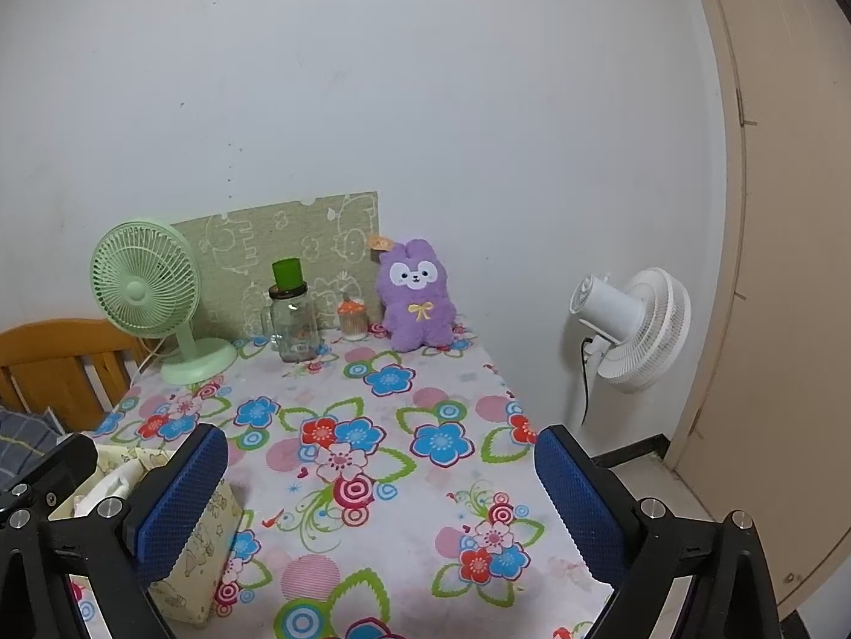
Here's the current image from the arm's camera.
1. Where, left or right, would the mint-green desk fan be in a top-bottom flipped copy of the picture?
Left
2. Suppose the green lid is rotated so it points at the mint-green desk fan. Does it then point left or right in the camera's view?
Left
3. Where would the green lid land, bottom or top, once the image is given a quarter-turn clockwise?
Top
